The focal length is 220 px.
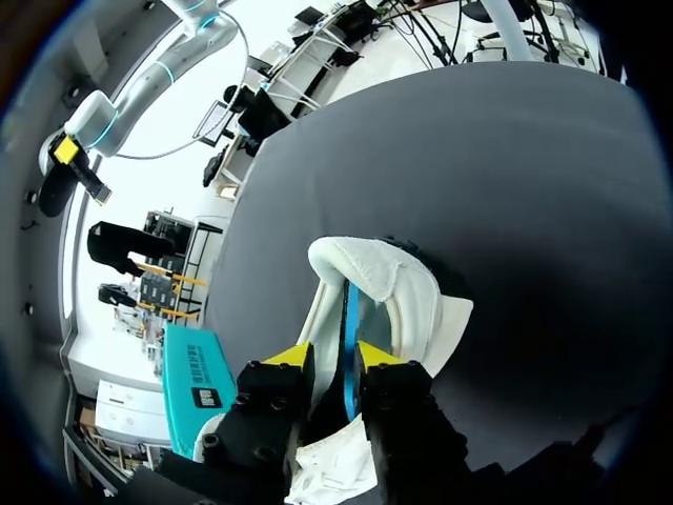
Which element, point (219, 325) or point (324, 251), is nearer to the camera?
point (324, 251)

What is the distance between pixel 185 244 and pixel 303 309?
2.483 metres

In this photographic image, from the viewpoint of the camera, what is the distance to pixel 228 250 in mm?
643

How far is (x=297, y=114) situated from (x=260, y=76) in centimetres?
87.0

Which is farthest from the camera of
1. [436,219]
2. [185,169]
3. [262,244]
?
[185,169]

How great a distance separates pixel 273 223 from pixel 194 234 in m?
2.170

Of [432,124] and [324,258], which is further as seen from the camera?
[432,124]

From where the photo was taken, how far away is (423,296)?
10.4cm

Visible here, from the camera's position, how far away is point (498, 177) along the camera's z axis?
15.0 cm

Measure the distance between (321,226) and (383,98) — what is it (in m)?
0.248

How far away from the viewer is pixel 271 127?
73.74 inches

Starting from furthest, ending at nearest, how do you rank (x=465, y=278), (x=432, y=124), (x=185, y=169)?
(x=185, y=169), (x=432, y=124), (x=465, y=278)

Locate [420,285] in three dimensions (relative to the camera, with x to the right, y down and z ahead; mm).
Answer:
(43, 14, 105)

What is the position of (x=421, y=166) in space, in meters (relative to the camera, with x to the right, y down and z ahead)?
(0.095, -0.100, 0.217)

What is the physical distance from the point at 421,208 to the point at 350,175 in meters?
0.134

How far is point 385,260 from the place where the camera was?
10.6 cm

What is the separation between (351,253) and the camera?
10.3cm

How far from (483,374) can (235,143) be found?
2656 millimetres

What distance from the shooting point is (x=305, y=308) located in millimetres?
291

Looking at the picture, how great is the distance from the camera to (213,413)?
28.7cm

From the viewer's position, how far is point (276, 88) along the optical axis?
227.9 cm

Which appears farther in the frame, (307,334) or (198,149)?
(198,149)

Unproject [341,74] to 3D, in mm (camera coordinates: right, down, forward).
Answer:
(92, -2651, 2401)
